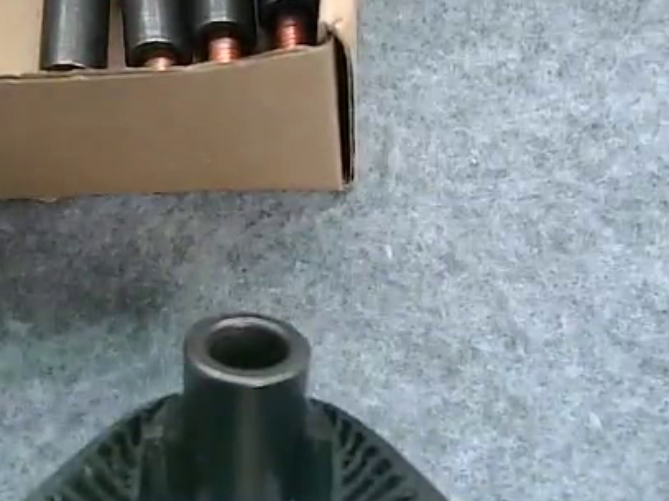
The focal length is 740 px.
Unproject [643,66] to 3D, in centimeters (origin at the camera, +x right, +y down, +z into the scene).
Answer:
(9.0, -5.3, 21.9)

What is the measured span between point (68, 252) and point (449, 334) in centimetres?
10.8

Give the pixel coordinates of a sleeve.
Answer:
(240,367)

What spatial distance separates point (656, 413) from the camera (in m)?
0.180

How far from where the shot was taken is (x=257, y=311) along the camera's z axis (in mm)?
197

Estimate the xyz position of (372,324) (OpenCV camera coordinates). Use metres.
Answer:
(0.010, 0.019, 0.194)

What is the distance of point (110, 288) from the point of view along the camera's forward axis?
0.666ft

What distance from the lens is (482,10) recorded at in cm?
23.1

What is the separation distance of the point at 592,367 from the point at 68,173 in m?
0.141

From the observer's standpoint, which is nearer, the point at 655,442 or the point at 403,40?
the point at 655,442

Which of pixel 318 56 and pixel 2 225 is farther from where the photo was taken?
pixel 2 225

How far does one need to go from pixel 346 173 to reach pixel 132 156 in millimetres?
57

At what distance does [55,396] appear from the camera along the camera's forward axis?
0.631 ft

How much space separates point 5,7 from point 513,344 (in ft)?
0.563

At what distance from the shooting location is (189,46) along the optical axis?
21.0 centimetres

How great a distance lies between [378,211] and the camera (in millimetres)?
207

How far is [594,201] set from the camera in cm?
20.4

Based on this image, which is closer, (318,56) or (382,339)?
(318,56)
